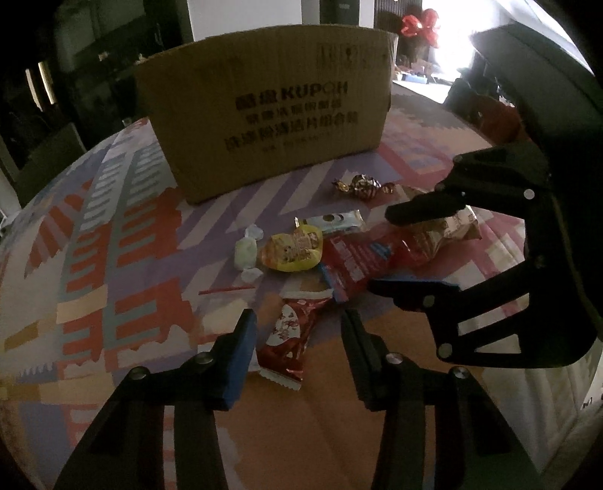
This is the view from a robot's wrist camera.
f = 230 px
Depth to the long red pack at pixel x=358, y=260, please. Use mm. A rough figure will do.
155 mm
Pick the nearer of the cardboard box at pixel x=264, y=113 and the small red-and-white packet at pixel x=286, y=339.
the small red-and-white packet
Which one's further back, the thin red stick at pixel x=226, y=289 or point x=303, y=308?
the thin red stick at pixel x=226, y=289
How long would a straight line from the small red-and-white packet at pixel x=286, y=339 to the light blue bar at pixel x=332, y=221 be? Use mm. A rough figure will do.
100 mm
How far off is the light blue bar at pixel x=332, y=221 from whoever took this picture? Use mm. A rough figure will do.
183 mm
